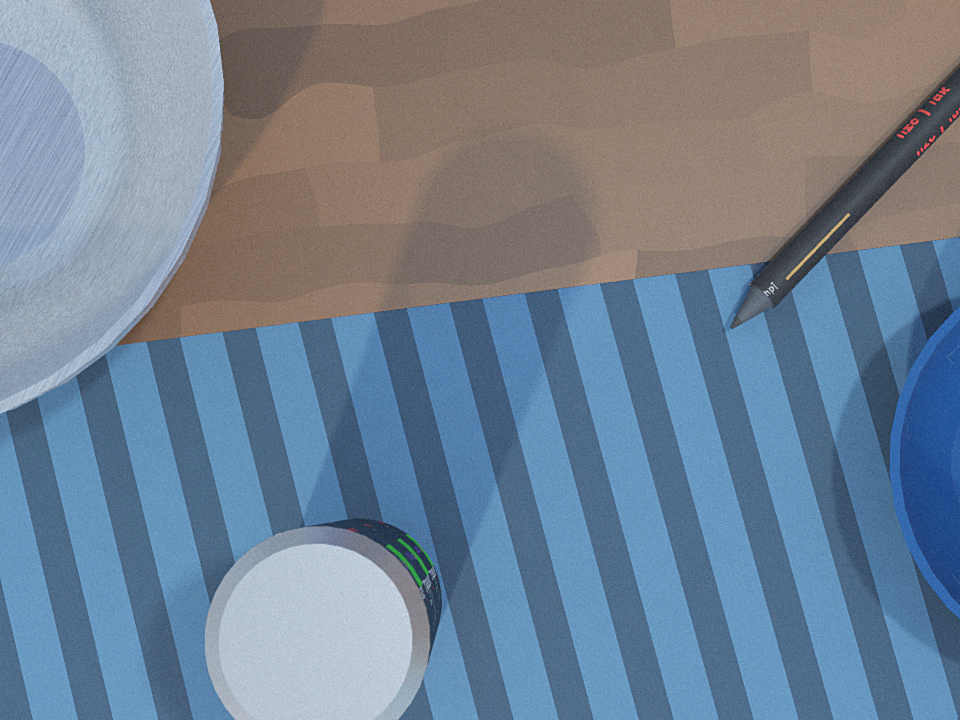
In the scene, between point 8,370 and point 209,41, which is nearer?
point 209,41

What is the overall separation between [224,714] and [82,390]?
115mm

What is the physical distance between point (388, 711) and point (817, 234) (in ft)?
0.731

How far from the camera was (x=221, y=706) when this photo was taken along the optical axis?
1.552ft

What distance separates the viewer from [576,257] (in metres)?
0.486

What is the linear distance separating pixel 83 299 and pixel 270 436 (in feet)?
0.241

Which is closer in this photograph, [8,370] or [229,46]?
[8,370]

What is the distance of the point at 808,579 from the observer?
0.477m

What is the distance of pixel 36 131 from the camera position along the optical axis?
485mm

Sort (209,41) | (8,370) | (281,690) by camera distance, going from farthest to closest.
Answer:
(8,370), (209,41), (281,690)

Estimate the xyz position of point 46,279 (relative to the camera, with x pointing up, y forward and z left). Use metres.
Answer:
(0.026, 0.477, 0.140)

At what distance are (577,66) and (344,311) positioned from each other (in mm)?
113

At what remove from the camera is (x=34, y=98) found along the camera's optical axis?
0.486 meters

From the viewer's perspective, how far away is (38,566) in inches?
18.77

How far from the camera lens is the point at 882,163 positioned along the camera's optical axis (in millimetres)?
478

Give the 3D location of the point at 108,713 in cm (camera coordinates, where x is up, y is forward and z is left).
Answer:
(-11.3, 47.3, 11.9)

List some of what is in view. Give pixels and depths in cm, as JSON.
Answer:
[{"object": "can", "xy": [324, 624], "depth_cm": 34.3}]

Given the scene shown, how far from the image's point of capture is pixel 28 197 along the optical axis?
483 mm
